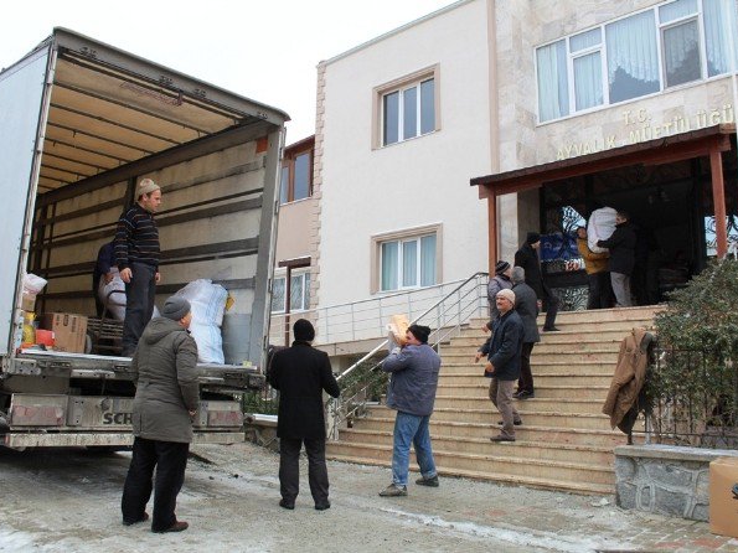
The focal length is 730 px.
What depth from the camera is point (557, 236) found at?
13298 millimetres

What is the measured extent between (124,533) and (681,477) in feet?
14.2

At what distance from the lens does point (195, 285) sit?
25.9ft

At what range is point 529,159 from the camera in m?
13.4

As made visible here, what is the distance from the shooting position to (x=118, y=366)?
624 cm

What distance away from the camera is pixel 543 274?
43.7 ft

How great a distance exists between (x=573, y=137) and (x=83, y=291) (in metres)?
8.57

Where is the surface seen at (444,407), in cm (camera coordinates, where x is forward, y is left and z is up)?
(979, -102, -176)

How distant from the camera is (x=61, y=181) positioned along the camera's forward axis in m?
10.7

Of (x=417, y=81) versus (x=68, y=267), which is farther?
(x=417, y=81)

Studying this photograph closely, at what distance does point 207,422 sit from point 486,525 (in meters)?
2.68

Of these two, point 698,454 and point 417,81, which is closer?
point 698,454

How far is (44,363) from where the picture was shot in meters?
5.79

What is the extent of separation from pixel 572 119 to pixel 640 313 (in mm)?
4218

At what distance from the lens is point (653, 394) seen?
20.9 ft

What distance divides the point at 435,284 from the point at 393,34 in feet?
18.8

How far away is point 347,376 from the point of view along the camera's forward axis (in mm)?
10738

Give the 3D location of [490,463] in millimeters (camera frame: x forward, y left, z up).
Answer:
(7869, -1312, -2016)

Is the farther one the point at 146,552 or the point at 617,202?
the point at 617,202

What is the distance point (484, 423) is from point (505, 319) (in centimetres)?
156

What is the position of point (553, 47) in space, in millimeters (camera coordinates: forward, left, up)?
(13752, -3481, 4313)

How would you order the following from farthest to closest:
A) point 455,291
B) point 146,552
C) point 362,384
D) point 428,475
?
point 455,291, point 362,384, point 428,475, point 146,552

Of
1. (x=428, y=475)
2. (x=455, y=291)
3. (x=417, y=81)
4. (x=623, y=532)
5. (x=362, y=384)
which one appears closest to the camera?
(x=623, y=532)
